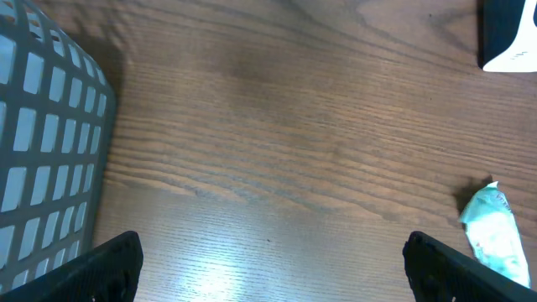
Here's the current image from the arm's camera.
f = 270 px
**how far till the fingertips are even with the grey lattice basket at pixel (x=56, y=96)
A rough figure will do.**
Close to 11 cm.

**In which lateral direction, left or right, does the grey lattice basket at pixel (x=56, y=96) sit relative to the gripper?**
Left for the grey lattice basket at pixel (x=56, y=96).

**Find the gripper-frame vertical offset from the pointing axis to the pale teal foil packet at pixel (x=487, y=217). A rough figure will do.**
The up/down move of the end effector in its own frame that lines it up with the pale teal foil packet at pixel (x=487, y=217) is 13 cm down.

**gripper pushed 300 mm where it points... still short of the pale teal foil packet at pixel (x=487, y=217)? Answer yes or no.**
no

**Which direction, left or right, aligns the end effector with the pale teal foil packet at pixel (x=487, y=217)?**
It's right for the pale teal foil packet at pixel (x=487, y=217).

